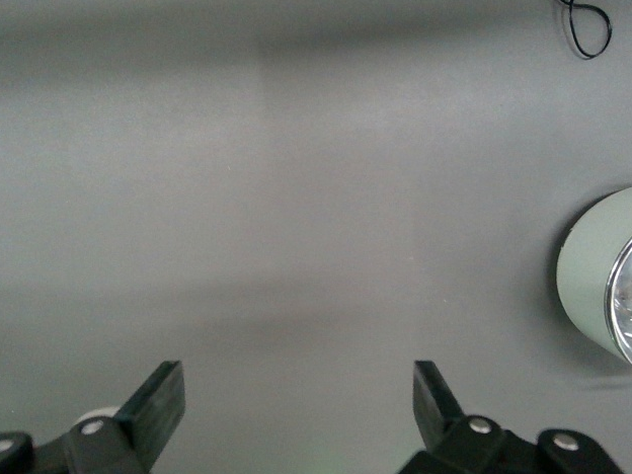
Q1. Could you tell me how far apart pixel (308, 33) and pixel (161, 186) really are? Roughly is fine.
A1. 13 inches

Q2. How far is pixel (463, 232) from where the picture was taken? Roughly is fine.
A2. 23 inches

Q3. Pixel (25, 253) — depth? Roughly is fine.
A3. 26 inches

